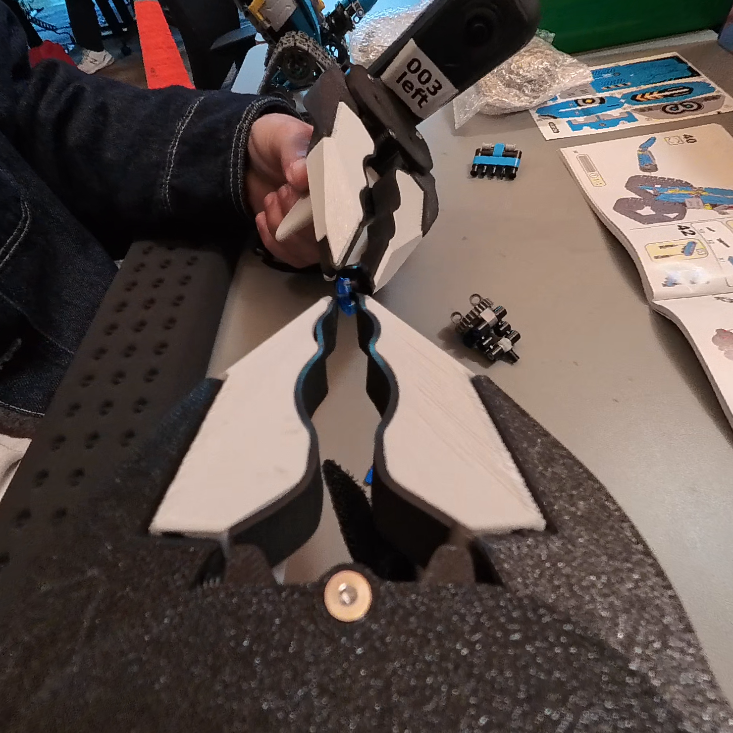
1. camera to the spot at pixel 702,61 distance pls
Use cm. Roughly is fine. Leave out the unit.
40
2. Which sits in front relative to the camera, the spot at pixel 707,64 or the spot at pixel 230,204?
spot at pixel 230,204
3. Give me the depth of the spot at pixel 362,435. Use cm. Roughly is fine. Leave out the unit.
24
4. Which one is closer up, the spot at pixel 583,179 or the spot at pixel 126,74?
spot at pixel 583,179
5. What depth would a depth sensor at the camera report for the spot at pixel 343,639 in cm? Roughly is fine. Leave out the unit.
5
